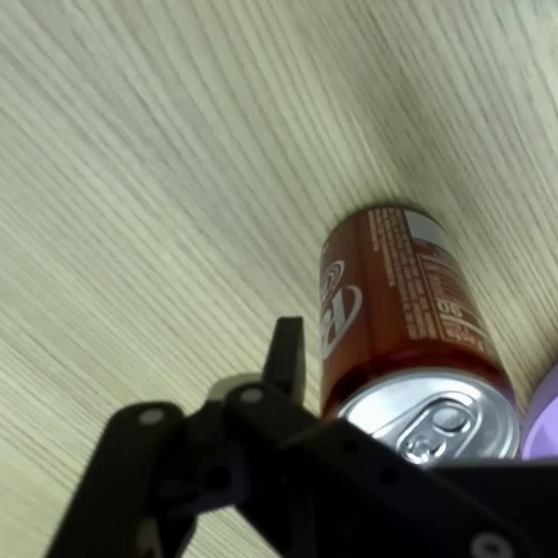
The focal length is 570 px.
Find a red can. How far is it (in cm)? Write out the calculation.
Pixel: (384, 303)
Edges: (320, 334), (487, 333)
Size in pixels = sqrt((487 - 320)**2 + (334 - 333)**2) = 167 px
Physical size ~ 5.2 cm
Depth = focal length * physical size / size in pixels = 570 * 5.2 / 167 = 17.7 cm
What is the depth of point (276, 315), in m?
0.26
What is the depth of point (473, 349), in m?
0.15
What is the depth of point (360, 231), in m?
0.21
